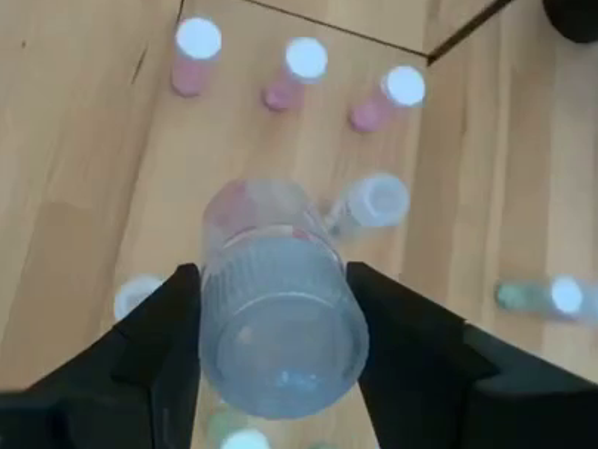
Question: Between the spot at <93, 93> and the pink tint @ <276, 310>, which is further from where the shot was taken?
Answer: The spot at <93, 93> lies farther out.

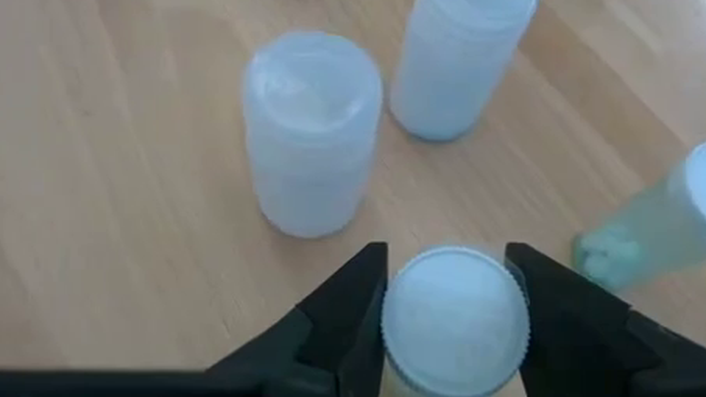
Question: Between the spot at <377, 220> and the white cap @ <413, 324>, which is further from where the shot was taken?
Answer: The spot at <377, 220> lies farther out.

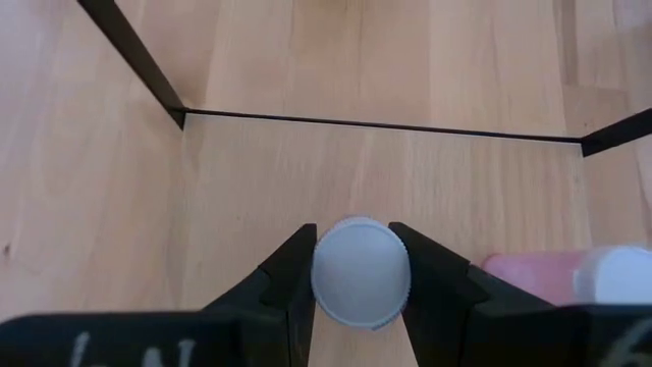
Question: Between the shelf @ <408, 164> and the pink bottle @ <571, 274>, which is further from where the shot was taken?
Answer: The shelf lies farther out.

